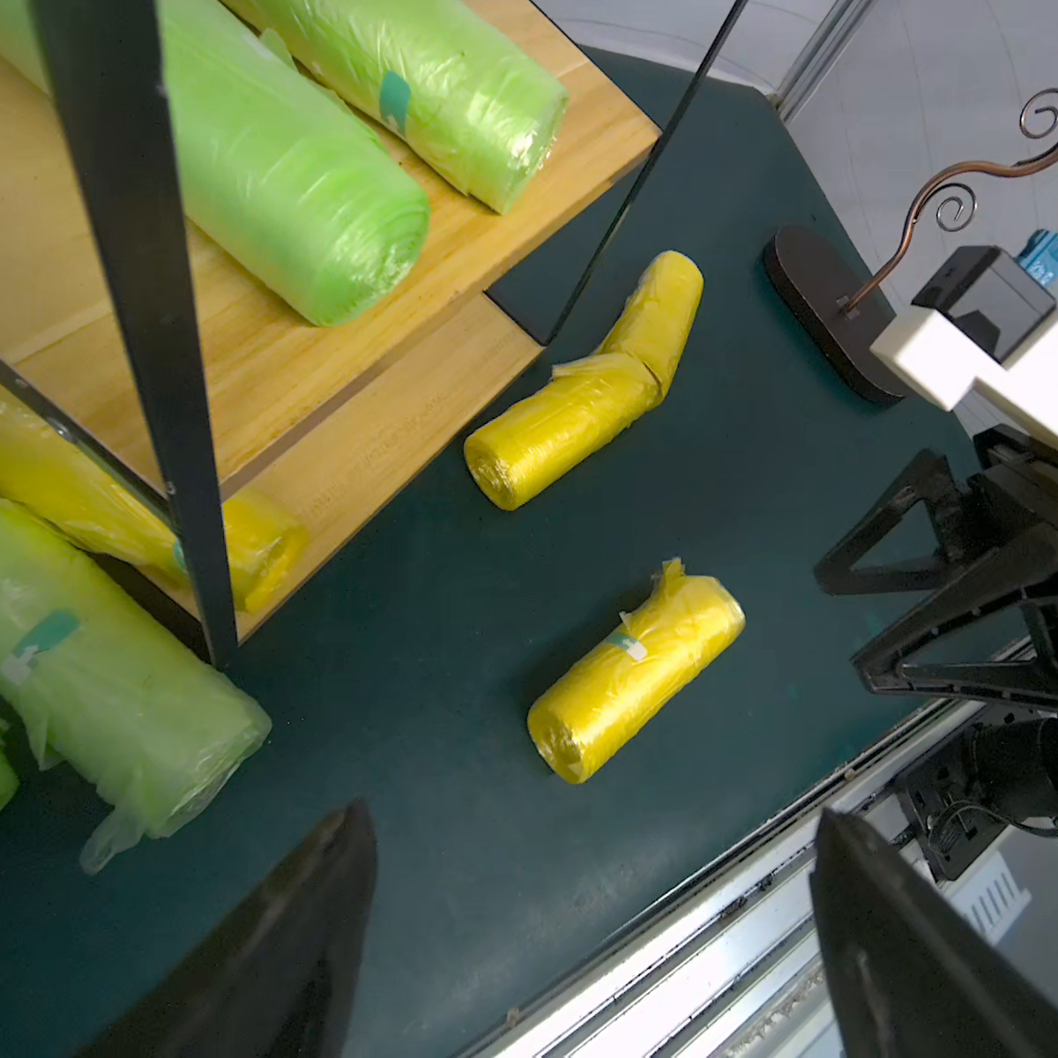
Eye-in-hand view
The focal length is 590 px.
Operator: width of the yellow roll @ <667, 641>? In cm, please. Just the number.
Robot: 4.7
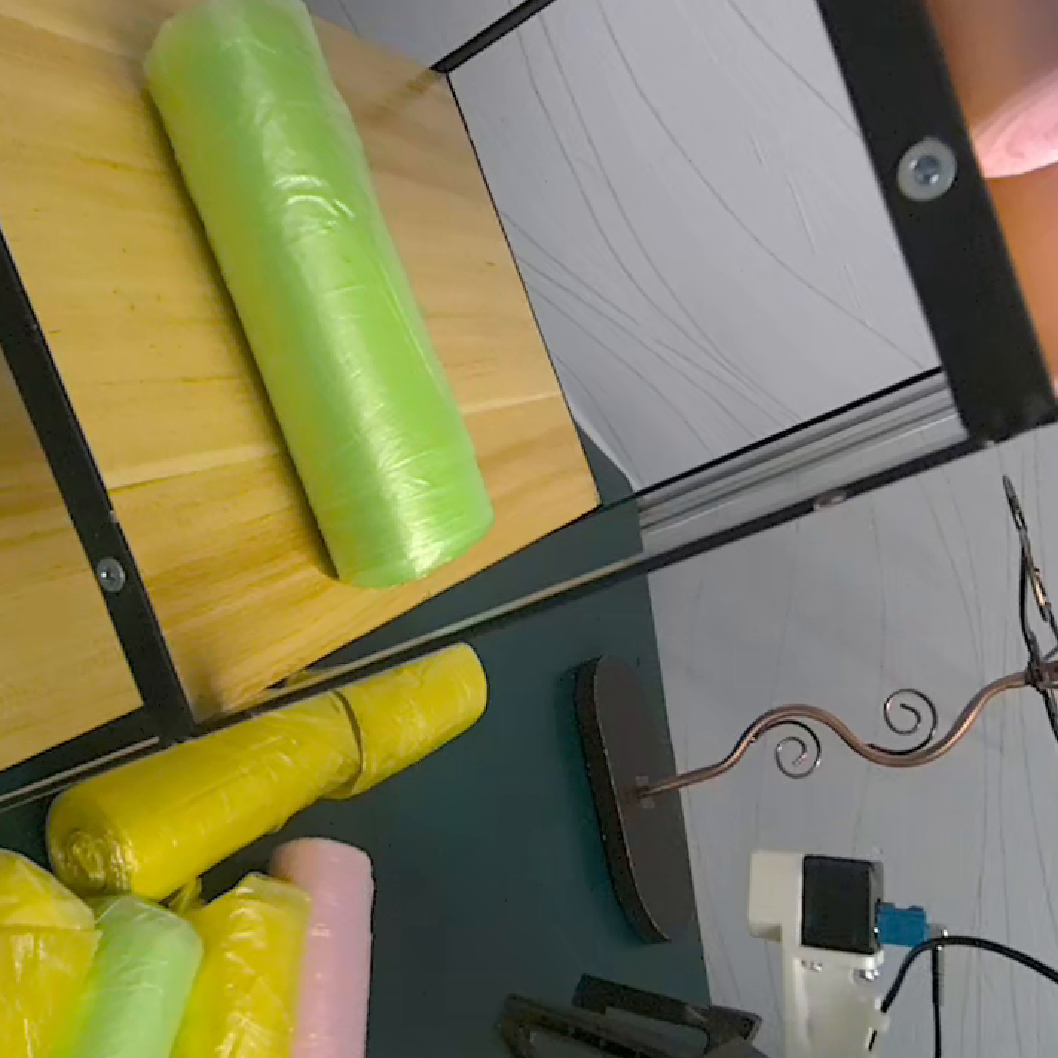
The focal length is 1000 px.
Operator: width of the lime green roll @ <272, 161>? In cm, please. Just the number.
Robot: 4.4
